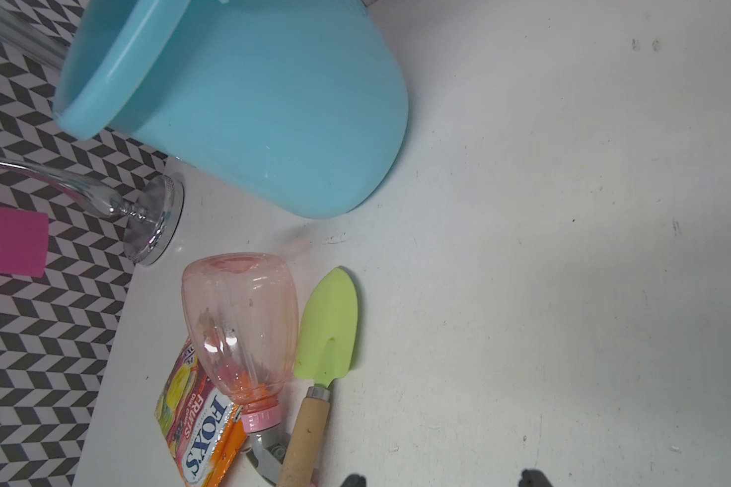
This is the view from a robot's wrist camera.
Query: Looking at this shot, is the brown handle located at (313, 415) on the right side of the fingertips?
[A] No
[B] Yes
Result: [A] No
Query: Is the green trowel located at (329, 320) more than 9.9cm from the gripper's fingertips in a straight line?
[A] Yes
[B] No
Result: [A] Yes
Query: On the screen, to get to the brown handle located at (313, 415), which vertical direction does the green trowel located at (329, 320) need to take?
[A] up
[B] down
Result: [B] down
